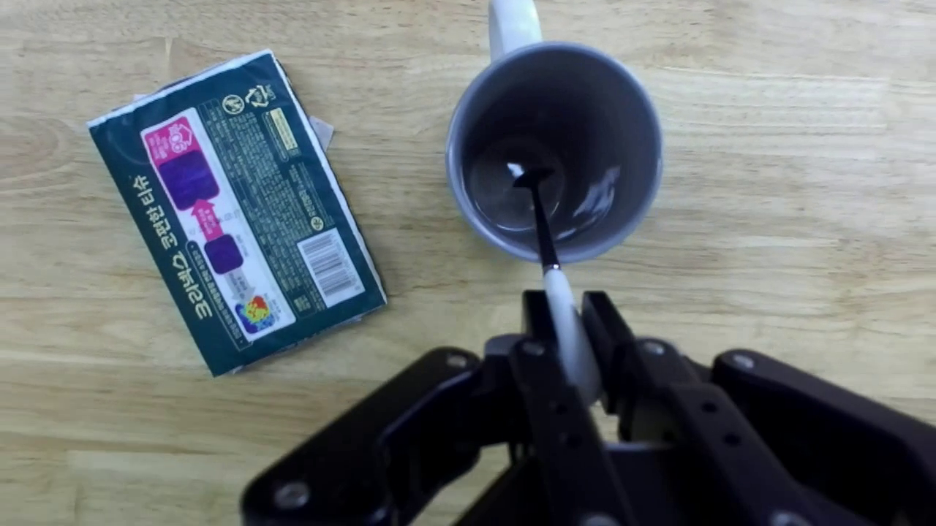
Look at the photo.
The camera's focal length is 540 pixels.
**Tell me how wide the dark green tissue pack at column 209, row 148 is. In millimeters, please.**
109 millimeters.

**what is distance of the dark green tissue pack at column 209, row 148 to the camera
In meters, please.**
0.293 meters.

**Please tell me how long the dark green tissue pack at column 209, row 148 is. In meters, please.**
0.159 meters.

